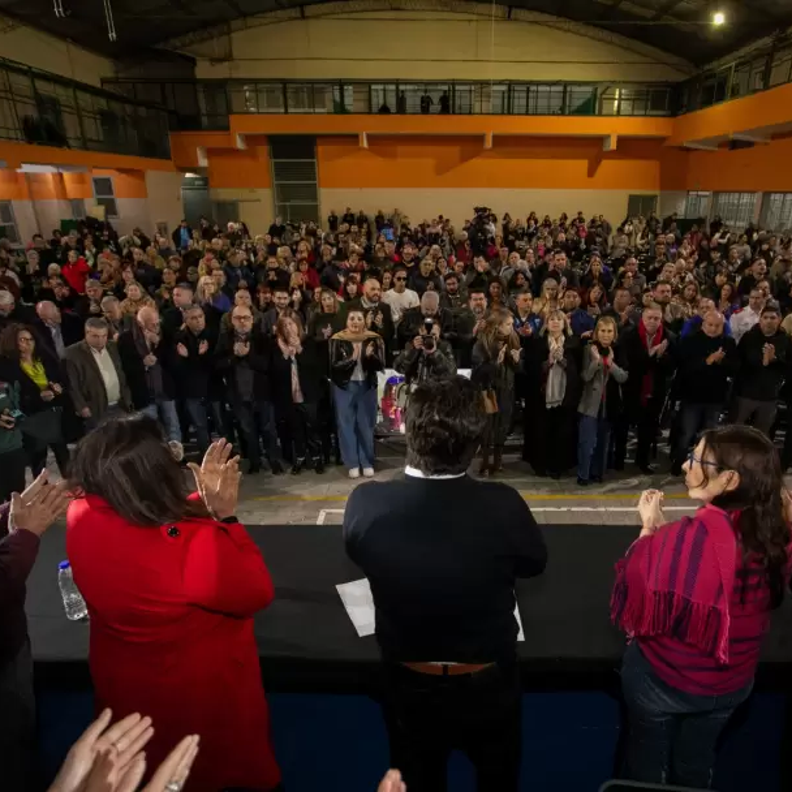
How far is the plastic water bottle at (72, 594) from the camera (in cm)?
246.9
